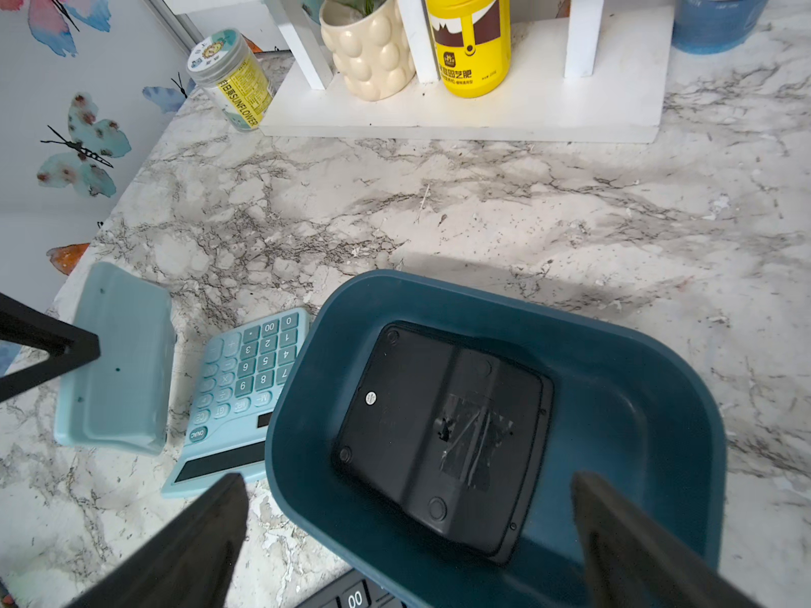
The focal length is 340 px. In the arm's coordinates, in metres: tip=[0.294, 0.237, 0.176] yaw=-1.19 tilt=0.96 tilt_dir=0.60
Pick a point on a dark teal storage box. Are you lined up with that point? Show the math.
Dark teal storage box: at (636, 425)
Spot straight below the gripper: (468, 490)
Error right in the image ≈ 0.110 m
Error up in the image ≈ 0.037 m
Image right, in the arm's axes = (cos(yaw), sin(yaw)) = (cos(-1.19), sin(-1.19)) = (0.372, -0.928)
Image up, in the arm's axes = (-sin(yaw), cos(yaw)) = (0.928, 0.372)
Move = error right × image right + error up × image up = 0.110 × (0.372, -0.928) + 0.037 × (0.928, 0.372) = (0.075, -0.088) m
New position = tip + move = (0.294, 0.237) + (0.075, -0.088) = (0.369, 0.149) m
Length of the move = √(0.075² + (-0.088)²) = 0.116 m
Lined up (within 0.02 m)? 0.116 ≥ 0.02, so no
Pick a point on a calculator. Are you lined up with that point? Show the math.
Calculator: at (251, 355)
Spot straight below the gripper: (468, 490)
Error right in the image ≈ -0.197 m
Error up in the image ≈ 0.103 m
Image right, in the arm's axes = (cos(yaw), sin(yaw)) = (cos(-1.19), sin(-1.19)) = (0.372, -0.928)
Image up, in the arm's axes = (-sin(yaw), cos(yaw)) = (0.928, 0.372)
Move = error right × image right + error up × image up = -0.197 × (0.372, -0.928) + 0.103 × (0.928, 0.372) = (0.022, 0.221) m
New position = tip + move = (0.294, 0.237) + (0.022, 0.221) = (0.316, 0.458) m
Length of the move = √(0.022² + 0.221²) = 0.222 m
Lined up (within 0.02 m)? 0.222 ≥ 0.02, so no
